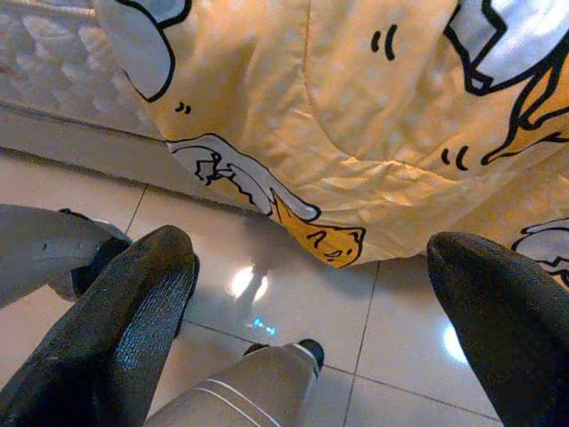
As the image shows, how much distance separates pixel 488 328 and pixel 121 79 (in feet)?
1.501

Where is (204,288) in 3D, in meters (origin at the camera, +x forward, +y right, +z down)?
(0.738, -0.164, 0.165)

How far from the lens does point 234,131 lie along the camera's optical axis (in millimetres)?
387

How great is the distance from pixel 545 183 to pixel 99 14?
435 millimetres

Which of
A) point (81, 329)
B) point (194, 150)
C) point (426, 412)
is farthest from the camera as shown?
point (426, 412)

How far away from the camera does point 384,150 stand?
33.5cm

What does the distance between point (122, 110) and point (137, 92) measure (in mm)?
131

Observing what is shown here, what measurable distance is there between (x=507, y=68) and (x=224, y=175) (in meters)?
0.381

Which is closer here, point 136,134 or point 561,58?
point 561,58

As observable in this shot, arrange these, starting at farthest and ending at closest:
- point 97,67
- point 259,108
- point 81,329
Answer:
point 97,67 > point 259,108 > point 81,329

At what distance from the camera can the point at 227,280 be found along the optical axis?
73.9 centimetres

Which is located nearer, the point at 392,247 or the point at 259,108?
the point at 259,108

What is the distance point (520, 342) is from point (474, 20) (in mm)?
241

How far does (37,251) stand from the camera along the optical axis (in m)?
0.333

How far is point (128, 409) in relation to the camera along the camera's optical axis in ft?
0.214

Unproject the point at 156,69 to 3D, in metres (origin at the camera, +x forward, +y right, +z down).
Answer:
(0.339, -0.121, -0.132)

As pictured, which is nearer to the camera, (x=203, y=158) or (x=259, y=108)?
(x=259, y=108)

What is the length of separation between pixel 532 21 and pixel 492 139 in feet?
0.288

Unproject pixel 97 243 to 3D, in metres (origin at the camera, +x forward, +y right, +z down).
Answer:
(0.418, -0.219, 0.040)

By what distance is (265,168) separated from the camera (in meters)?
0.421

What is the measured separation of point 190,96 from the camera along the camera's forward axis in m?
0.349

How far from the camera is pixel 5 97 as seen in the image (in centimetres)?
57.6

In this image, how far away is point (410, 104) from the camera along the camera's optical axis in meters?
0.291
